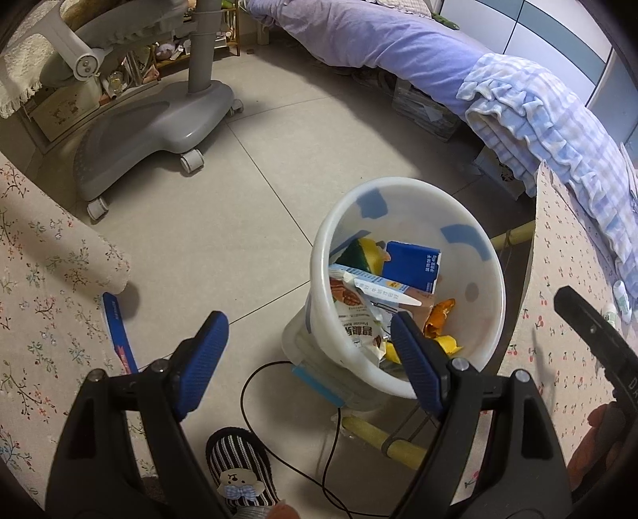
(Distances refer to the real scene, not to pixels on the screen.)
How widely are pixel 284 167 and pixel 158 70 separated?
105.4 cm

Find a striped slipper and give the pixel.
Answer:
(239, 467)

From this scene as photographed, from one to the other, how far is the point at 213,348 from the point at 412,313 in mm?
166

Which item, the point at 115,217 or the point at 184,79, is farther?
the point at 184,79

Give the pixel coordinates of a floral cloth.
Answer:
(43, 279)

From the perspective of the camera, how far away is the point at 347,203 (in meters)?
0.182

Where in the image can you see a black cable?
[333, 448]

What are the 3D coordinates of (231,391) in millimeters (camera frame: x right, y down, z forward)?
(-141, 253, 375)

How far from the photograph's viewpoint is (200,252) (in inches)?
19.28

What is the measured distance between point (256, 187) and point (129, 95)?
101.5 centimetres

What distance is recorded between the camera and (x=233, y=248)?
19.74 inches

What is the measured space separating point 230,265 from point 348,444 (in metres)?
0.425

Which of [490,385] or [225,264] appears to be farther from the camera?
[225,264]

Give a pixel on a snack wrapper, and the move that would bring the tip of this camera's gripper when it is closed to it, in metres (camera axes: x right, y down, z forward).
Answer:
(359, 315), offset (0.046, 0.024, 0.089)

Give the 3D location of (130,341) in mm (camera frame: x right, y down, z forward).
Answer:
(-372, 187, 385)

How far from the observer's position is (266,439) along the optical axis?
1.114ft

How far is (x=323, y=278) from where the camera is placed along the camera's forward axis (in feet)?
0.510

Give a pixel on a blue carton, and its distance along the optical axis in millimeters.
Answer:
(414, 265), 224 millimeters

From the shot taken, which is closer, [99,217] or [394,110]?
[99,217]

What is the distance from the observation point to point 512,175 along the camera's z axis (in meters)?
0.641

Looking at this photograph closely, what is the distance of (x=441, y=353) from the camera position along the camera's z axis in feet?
0.253

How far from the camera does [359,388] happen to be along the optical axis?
28.8cm

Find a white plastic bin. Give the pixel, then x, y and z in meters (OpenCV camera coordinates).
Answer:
[484, 255], at (0.173, 0.004, 0.198)
